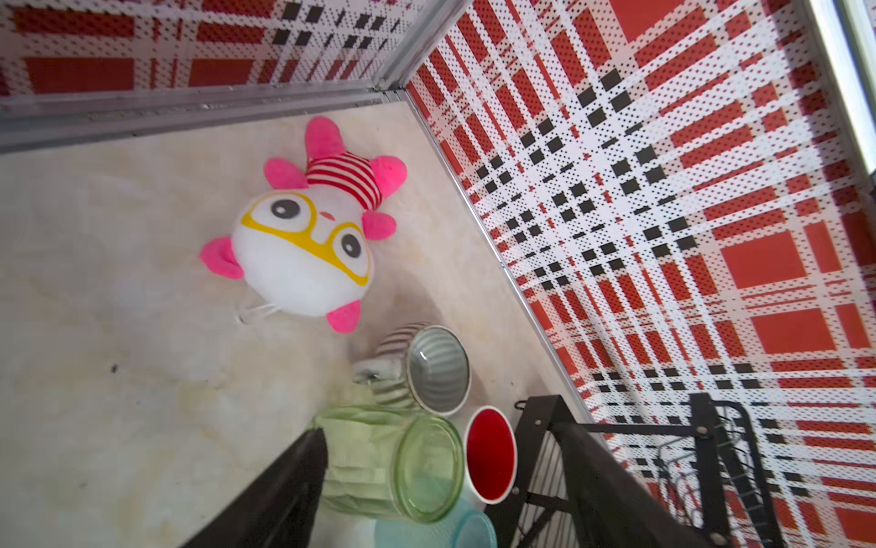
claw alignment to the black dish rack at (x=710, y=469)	Right by 24.0cm / down by 18.5cm.
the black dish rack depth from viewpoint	27.6cm.
